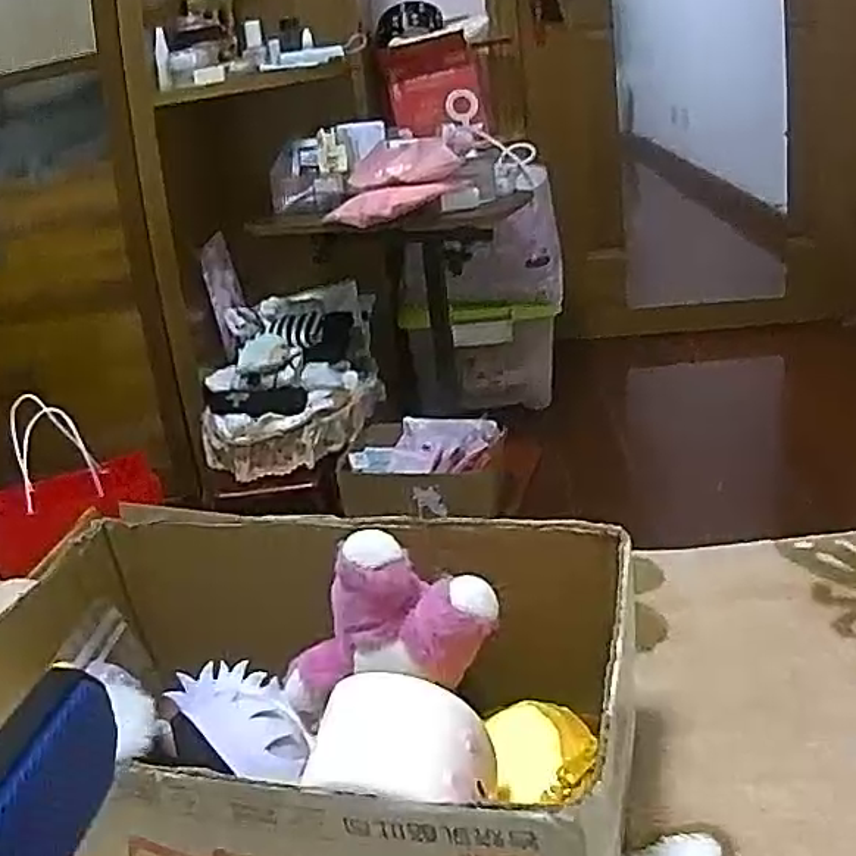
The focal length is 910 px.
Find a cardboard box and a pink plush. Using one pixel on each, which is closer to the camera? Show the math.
Cardboard box: at (471, 491), depth ≈ 133.5 cm
Pink plush: at (397, 624), depth ≈ 33.1 cm
Comparison: 33.1 < 133.5
Answer: pink plush
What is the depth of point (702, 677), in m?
0.41
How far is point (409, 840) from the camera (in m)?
0.24
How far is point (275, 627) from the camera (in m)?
0.40
